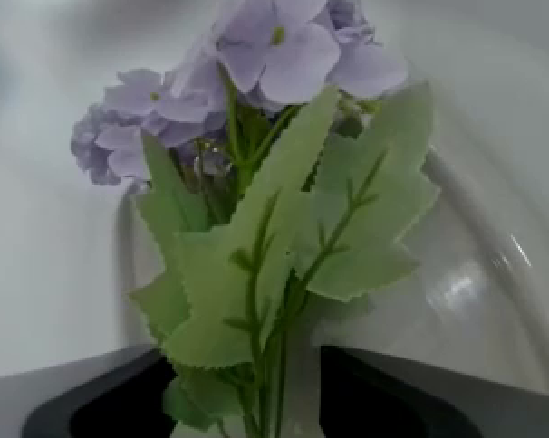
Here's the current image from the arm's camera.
Along the viewing direction, how far away is the flowers at column 272, row 85 in millimetres?
Answer: roughly 75 mm
